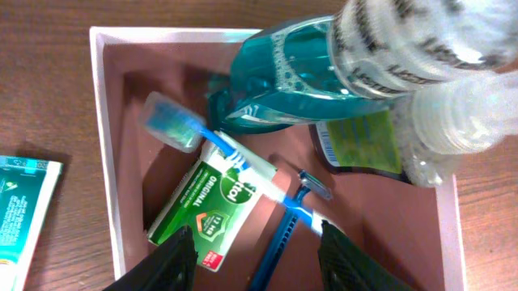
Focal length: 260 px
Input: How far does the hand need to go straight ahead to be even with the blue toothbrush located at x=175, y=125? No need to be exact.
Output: Depth-wise, along the approach, the blue toothbrush located at x=175, y=125 lies in front of the fingers by 3in.
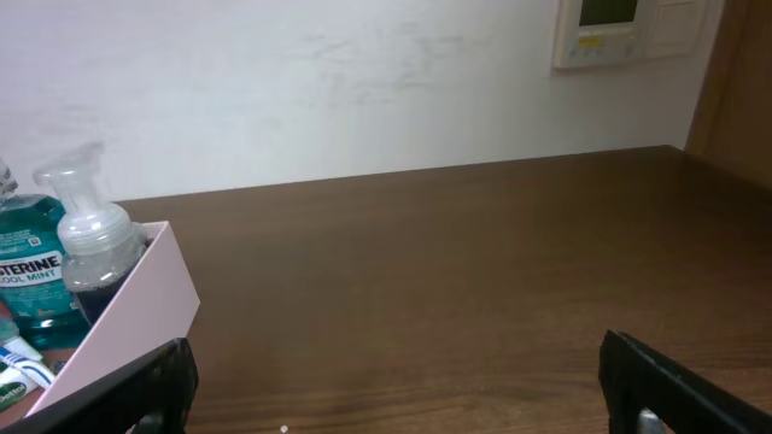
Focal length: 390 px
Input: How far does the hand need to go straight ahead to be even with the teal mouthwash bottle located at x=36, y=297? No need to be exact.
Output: Depth-wise, along the approach, the teal mouthwash bottle located at x=36, y=297 lies in front of the fingers by 7in.
